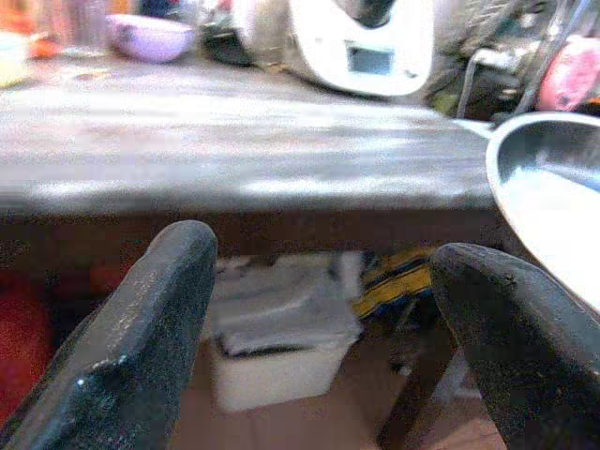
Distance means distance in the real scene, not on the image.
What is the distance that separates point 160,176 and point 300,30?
1.617 ft

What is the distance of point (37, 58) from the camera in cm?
49.8

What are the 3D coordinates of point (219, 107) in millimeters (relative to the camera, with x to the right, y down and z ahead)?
(-97, -135, 440)

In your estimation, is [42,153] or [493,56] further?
[493,56]

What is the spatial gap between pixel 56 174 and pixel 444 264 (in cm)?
26.1

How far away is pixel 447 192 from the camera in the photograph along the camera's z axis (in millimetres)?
348

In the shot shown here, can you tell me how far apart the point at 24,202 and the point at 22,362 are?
0.340m

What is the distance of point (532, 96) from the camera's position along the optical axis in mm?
790

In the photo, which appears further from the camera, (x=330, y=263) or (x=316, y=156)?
(x=330, y=263)

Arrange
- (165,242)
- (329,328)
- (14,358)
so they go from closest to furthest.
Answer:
(165,242) → (14,358) → (329,328)

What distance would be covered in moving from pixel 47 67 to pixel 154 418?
1.824 feet

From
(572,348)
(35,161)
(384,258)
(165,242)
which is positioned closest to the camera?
(572,348)

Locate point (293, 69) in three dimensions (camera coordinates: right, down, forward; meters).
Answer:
(-0.018, -0.291, 0.717)

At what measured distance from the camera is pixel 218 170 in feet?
0.980

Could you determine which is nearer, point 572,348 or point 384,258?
point 572,348

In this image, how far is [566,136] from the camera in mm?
230

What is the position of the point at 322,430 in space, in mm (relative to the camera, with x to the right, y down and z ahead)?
(41, 466, 855)

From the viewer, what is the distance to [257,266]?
2.903ft

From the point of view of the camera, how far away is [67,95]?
15.69 inches

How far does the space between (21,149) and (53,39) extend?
0.329 meters

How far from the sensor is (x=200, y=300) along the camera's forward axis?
0.286 ft

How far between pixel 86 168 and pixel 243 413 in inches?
29.79

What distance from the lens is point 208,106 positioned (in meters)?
0.436
